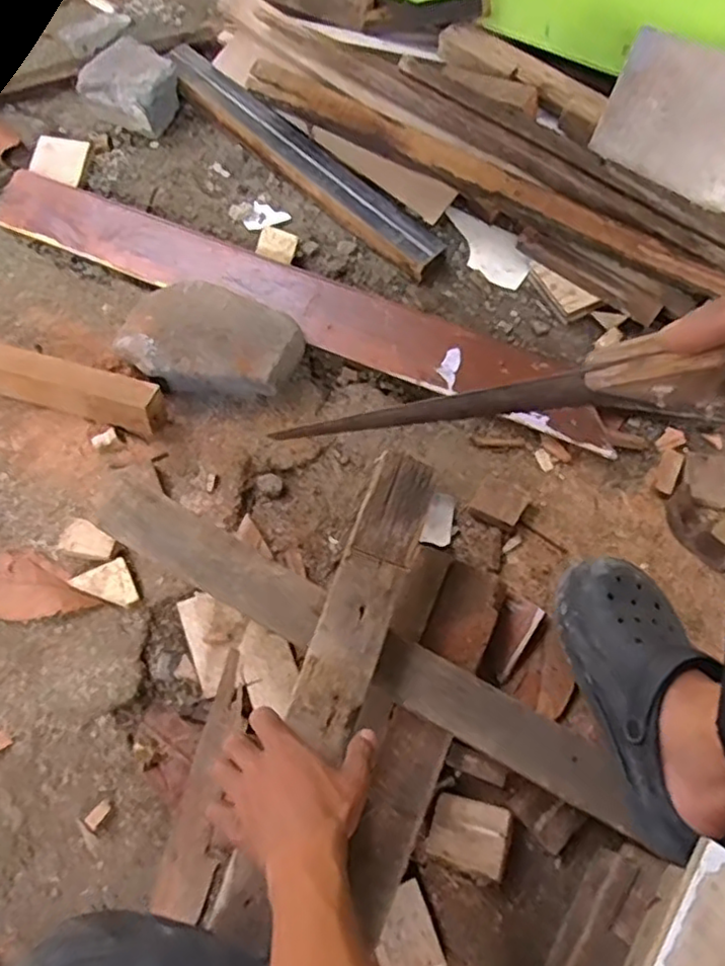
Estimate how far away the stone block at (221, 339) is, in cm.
84.1
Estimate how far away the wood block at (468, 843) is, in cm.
63.8
